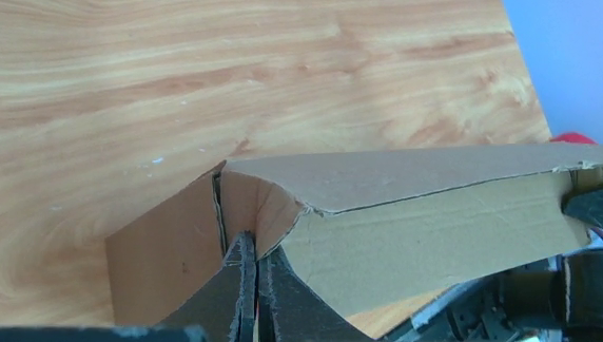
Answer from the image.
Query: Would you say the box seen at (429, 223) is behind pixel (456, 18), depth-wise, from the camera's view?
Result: Nope
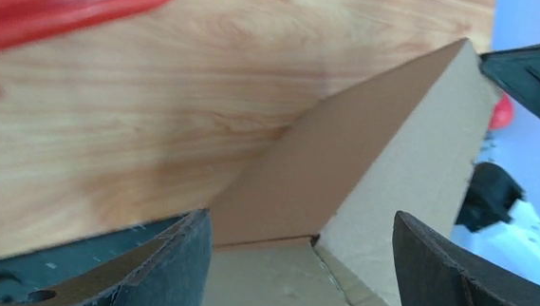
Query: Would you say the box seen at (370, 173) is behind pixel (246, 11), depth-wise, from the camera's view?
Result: Nope
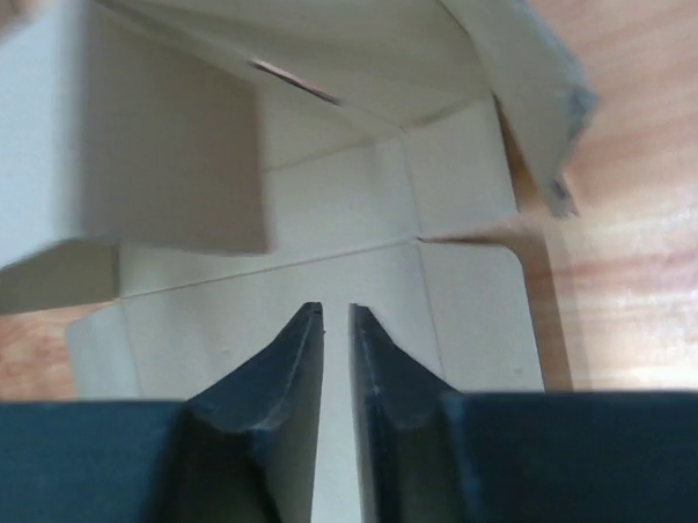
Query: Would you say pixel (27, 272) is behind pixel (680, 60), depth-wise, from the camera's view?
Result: Yep
